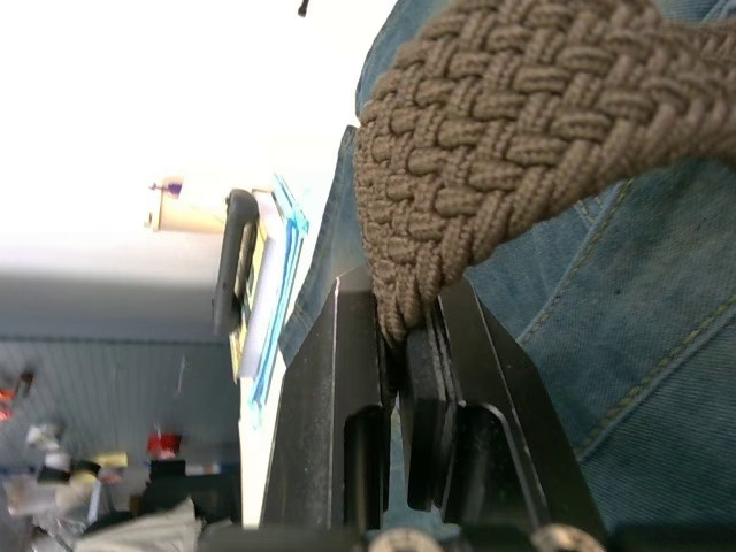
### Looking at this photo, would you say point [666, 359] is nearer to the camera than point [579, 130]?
No.

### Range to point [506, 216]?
2.4 in.

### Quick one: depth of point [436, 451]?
2.5 in.

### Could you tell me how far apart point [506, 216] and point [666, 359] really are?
2.8 in.

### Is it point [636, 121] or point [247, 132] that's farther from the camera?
Point [247, 132].

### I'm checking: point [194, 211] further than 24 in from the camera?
Yes.

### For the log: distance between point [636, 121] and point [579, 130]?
0.3 in.

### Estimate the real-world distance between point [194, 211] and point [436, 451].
32.0 in.

